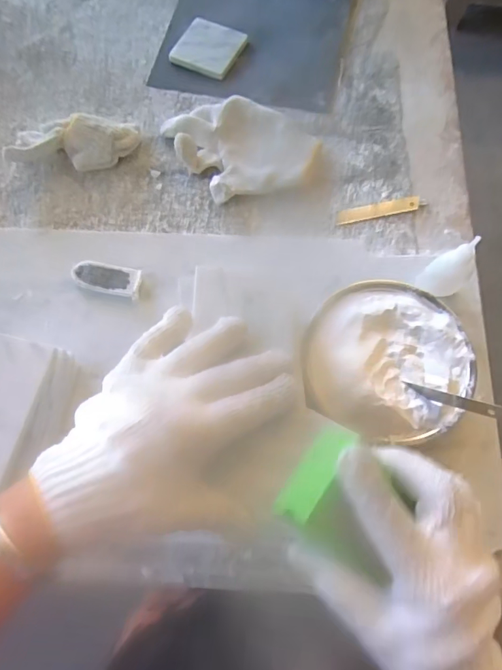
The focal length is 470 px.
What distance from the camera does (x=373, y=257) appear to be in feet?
1.65

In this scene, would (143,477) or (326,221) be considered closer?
(143,477)

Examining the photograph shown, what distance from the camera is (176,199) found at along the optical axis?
20.92 inches

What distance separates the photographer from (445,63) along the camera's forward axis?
1.945ft

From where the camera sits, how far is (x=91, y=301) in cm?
47.4

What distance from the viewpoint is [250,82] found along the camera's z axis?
581 mm

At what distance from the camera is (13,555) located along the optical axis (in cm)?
25.1

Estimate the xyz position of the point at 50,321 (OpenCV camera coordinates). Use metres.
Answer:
(-0.202, -0.013, 0.473)

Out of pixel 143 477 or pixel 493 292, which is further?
pixel 493 292

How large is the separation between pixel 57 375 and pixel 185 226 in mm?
212

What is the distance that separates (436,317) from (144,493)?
0.988 ft

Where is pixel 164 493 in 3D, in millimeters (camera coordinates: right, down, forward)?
(-49, 89, 264)

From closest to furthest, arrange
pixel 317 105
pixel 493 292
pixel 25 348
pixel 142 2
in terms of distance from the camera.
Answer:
pixel 25 348 < pixel 317 105 < pixel 142 2 < pixel 493 292

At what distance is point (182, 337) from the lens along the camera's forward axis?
32.5 centimetres

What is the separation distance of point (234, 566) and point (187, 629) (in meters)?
0.14

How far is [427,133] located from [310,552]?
50.3cm

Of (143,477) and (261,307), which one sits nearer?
(143,477)

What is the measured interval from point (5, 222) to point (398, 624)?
52.4 centimetres

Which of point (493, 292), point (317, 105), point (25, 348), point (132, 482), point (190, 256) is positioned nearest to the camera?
point (132, 482)

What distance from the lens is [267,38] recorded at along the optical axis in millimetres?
608

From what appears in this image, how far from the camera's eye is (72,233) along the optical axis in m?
0.51

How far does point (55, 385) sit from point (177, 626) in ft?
0.94

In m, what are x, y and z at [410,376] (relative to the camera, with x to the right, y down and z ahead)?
(0.139, 0.036, 0.408)
